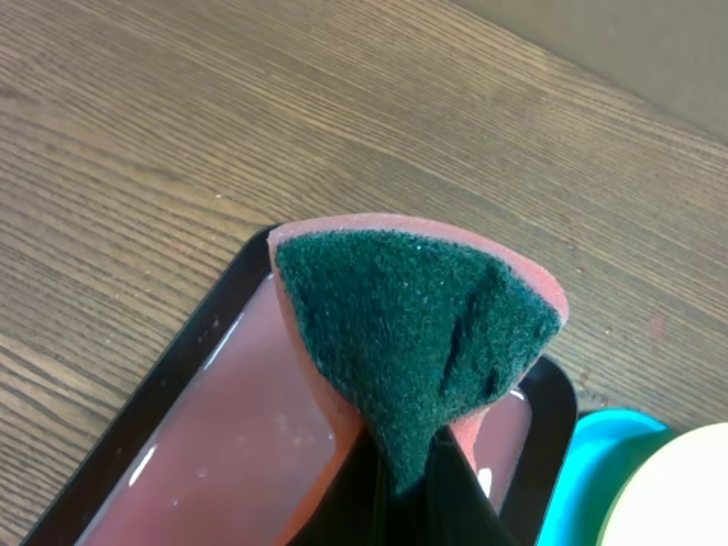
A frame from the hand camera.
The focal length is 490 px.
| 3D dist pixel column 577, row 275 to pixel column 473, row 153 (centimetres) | 11 |
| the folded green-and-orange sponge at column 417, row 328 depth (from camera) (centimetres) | 9 |
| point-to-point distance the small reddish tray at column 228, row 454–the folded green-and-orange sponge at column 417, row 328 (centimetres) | 19 |
